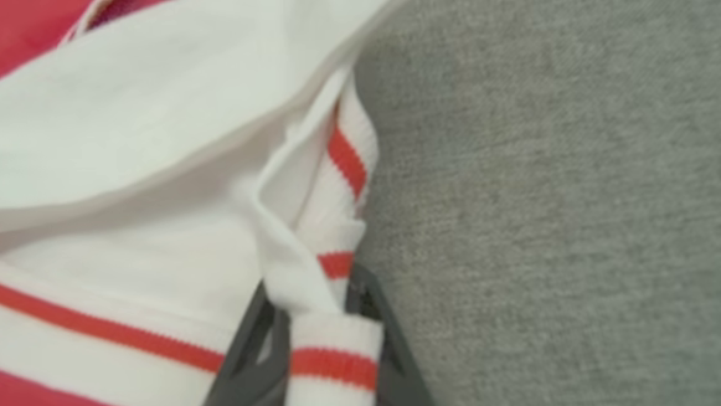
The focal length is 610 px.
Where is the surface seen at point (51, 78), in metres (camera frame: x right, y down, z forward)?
(-0.058, -0.023, 0.111)

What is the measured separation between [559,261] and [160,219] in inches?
2.60

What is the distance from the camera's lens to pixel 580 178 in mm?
107

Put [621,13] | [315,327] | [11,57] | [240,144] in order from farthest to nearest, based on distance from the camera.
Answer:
[11,57]
[621,13]
[240,144]
[315,327]

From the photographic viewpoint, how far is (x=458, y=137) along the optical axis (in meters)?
0.117

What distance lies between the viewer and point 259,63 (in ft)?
0.333

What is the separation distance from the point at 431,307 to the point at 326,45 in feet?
0.147

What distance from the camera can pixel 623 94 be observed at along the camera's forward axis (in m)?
0.115

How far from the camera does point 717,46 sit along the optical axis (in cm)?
11.8

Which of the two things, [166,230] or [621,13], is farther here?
[621,13]

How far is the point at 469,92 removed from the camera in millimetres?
122

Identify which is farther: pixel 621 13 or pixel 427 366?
pixel 621 13

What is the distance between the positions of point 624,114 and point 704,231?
0.025 meters

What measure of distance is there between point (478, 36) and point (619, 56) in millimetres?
27

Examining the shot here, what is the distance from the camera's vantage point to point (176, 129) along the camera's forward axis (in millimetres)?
101

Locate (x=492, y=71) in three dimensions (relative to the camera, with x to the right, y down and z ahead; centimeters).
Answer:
(2.5, -2.5, 12.4)

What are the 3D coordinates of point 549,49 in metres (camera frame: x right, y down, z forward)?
(0.036, -0.030, 0.125)

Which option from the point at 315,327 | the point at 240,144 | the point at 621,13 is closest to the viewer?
the point at 315,327

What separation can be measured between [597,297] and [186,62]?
0.077 meters

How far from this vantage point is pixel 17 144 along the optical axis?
0.108 m

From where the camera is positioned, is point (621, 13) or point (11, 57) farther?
point (11, 57)

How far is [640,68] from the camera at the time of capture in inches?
4.64

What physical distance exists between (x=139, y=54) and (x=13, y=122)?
0.092 ft
